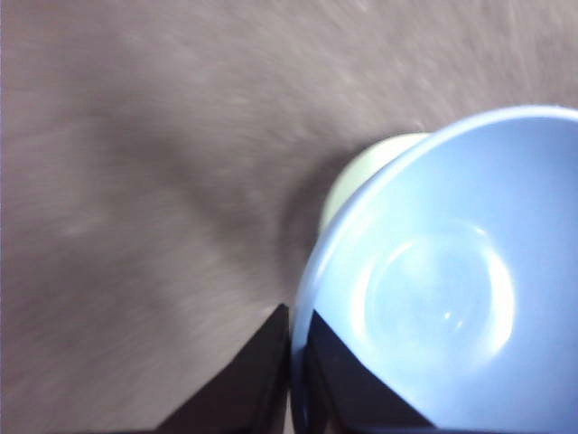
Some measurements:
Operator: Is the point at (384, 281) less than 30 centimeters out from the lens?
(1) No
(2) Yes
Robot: (2) Yes
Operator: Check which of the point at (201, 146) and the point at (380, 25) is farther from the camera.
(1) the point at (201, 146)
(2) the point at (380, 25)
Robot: (2) the point at (380, 25)
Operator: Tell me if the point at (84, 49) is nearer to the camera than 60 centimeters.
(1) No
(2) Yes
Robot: (2) Yes
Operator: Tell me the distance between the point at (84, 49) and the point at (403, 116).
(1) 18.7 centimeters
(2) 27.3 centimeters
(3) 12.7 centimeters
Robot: (2) 27.3 centimeters
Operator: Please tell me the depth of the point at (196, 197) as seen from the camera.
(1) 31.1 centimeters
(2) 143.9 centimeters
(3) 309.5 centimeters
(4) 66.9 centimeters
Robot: (1) 31.1 centimeters
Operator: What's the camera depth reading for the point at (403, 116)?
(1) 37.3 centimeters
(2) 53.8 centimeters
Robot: (1) 37.3 centimeters
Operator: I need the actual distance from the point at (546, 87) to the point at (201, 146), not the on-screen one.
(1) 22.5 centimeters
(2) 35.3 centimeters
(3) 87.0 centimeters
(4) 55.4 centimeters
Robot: (2) 35.3 centimeters
